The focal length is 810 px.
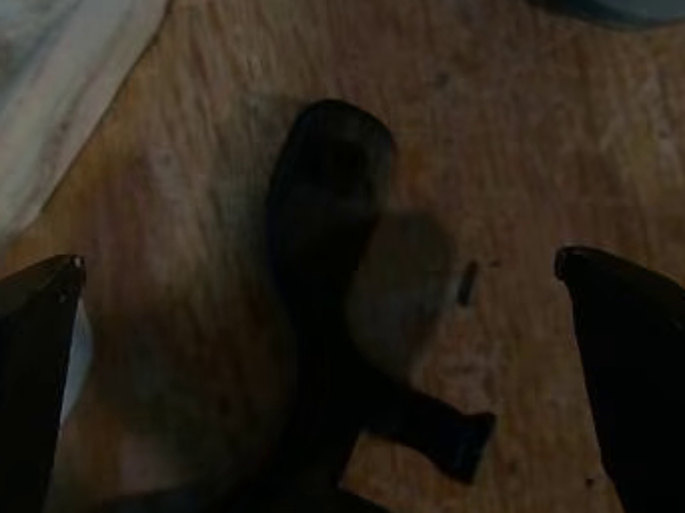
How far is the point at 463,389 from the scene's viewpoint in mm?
158

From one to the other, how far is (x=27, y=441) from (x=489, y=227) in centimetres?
9.7

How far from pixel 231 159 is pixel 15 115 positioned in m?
0.041

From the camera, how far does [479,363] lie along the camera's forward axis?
15.8 centimetres

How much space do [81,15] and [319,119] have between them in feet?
0.158

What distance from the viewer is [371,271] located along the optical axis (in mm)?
157

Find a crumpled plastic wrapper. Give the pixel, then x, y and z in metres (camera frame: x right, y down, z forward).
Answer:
[5,95], at (-0.060, -0.028, 0.135)

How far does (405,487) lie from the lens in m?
0.159

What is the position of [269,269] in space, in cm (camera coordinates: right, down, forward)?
(-1.4, 0.2, 15.6)

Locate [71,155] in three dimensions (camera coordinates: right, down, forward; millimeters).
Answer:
(-51, -19, 147)

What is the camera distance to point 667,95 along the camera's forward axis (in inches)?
6.17

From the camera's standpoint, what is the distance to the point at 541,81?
0.156m

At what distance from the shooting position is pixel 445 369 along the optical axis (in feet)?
0.518

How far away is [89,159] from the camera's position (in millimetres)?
154

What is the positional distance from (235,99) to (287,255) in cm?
3.2
